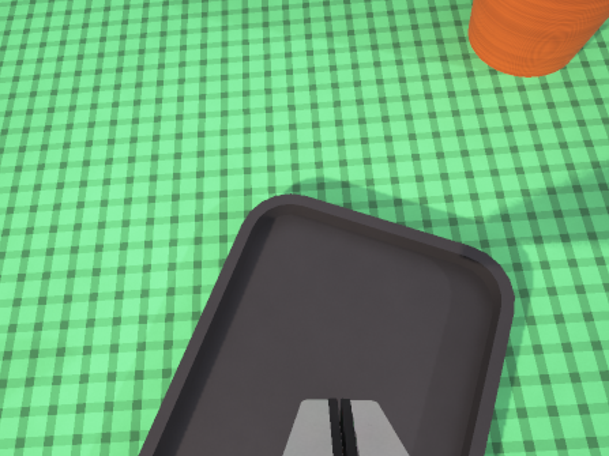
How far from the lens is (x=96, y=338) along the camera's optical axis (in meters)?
0.211

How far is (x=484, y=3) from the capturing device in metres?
0.233

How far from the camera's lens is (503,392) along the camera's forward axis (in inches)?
7.65

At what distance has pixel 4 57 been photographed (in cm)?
27.9

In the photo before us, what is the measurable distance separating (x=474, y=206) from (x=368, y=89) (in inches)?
3.31

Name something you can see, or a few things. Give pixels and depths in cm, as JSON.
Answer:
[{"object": "tray", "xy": [333, 338], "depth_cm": 20.3}]

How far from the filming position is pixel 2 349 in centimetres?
21.2

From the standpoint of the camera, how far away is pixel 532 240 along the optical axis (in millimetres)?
219

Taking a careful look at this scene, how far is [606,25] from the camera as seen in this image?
0.868ft

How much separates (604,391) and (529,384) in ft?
0.095

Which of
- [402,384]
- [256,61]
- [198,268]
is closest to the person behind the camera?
[402,384]

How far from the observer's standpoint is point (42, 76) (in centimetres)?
27.2

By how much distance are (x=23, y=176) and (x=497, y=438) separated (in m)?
0.253

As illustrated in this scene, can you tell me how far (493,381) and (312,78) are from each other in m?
0.174

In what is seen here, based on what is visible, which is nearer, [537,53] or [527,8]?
[527,8]

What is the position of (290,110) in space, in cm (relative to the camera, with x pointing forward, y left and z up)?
(25.3, 0.7, 6.2)

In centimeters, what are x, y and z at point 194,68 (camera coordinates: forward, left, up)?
(26.8, 6.2, 8.9)
